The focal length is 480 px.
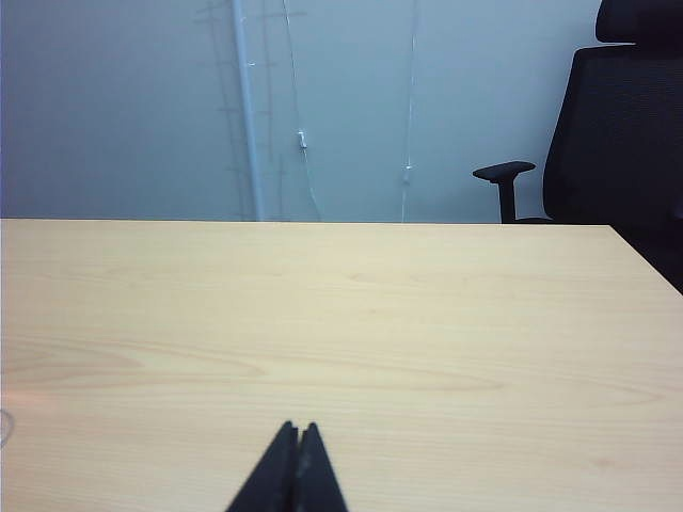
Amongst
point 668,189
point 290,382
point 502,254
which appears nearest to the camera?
point 290,382

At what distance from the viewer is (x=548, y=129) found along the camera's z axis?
164.6 cm

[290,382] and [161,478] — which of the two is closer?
[161,478]

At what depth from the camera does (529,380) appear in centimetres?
38.1

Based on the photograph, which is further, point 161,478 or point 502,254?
point 502,254

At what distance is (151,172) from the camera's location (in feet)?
6.271

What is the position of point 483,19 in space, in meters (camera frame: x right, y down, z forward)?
(0.431, -0.743, 1.543)

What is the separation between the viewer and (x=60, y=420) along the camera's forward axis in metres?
0.360

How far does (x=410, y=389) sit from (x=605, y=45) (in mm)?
1533

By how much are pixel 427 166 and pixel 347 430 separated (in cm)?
150.5

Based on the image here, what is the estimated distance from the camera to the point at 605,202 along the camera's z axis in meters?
1.396

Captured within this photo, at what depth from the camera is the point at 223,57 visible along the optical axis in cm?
170.5

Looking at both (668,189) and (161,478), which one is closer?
(161,478)

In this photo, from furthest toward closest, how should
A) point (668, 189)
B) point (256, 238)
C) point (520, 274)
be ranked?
point (668, 189)
point (256, 238)
point (520, 274)

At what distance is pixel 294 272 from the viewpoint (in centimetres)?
58.0

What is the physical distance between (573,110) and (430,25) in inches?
20.63

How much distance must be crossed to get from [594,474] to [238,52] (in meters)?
1.709

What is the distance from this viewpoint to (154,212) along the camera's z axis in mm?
1984

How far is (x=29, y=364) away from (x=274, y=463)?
44.1 cm

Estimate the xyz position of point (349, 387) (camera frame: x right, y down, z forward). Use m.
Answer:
(0.001, 0.105, 0.381)

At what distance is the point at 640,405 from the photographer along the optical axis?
350mm

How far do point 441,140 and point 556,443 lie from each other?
149.5 centimetres

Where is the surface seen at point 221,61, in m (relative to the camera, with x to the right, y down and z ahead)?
(-0.443, -0.679, 1.713)
